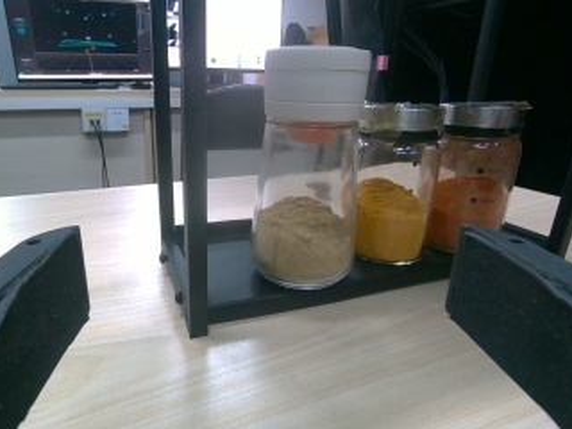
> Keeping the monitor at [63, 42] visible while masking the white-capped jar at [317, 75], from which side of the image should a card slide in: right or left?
right
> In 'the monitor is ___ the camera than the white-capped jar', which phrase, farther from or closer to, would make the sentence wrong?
closer to
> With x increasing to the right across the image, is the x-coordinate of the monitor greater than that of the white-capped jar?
no
